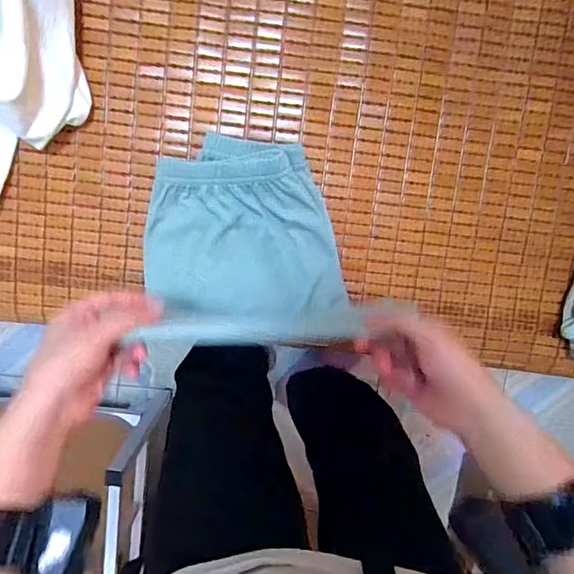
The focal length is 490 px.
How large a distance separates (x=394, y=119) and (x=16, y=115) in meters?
0.411

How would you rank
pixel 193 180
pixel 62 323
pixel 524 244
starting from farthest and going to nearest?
pixel 524 244 → pixel 193 180 → pixel 62 323

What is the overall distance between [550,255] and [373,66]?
319 mm

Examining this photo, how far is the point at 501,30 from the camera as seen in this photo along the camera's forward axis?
0.571 meters

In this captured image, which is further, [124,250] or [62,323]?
[124,250]

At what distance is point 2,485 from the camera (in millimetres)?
327

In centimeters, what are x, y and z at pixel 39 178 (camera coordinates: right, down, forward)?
(-29.2, -12.9, 58.2)

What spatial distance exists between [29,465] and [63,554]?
0.063m

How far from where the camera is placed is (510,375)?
122.0 cm

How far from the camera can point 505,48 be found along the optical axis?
57.3cm

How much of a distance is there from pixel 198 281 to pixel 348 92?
0.286 m

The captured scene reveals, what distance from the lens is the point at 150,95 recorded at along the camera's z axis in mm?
570

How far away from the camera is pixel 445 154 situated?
59.1 centimetres

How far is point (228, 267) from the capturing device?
1.945 ft

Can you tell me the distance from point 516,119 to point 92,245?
532mm

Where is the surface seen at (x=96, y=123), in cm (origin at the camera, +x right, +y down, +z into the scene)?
(-22.0, -18.9, 57.1)

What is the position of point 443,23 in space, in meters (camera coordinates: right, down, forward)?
(0.180, -0.304, 0.568)

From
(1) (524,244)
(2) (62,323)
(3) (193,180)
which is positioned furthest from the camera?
(1) (524,244)

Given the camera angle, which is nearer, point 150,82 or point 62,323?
point 62,323

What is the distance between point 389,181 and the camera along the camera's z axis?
23.40 inches

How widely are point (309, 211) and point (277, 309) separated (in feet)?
0.415

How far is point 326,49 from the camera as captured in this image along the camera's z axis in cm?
56.9
